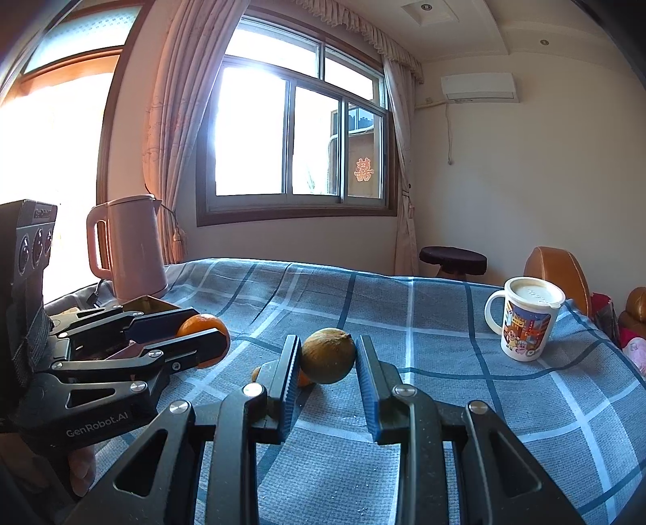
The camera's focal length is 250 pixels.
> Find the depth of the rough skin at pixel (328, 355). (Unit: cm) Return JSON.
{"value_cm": 10.7}
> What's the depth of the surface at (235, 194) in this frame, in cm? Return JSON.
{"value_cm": 133.4}
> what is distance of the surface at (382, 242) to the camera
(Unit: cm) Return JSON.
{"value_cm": 227.8}
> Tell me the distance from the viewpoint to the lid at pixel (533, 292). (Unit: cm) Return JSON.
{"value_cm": 25.7}
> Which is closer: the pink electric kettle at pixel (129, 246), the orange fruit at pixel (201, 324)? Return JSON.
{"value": "orange fruit"}
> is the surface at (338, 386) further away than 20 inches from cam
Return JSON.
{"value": false}
